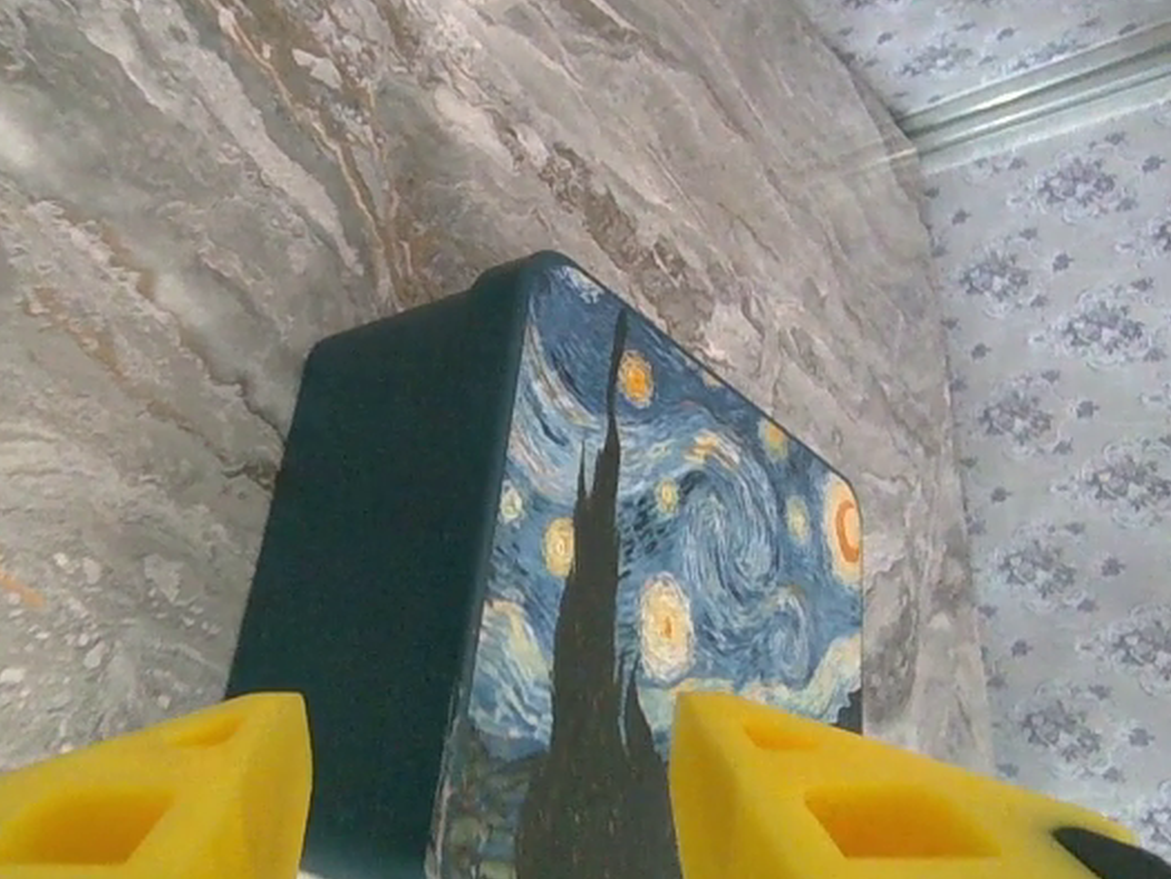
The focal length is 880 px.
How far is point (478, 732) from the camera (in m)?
0.146
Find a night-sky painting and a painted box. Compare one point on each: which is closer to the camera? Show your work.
Night-sky painting: pixel (676, 549), depth: about 19.9 cm
Painted box: pixel (543, 532), depth: about 16.5 cm
Depths: 16.5 < 19.9
Closer to the camera: painted box
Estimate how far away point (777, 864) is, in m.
0.062
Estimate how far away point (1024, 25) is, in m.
0.619
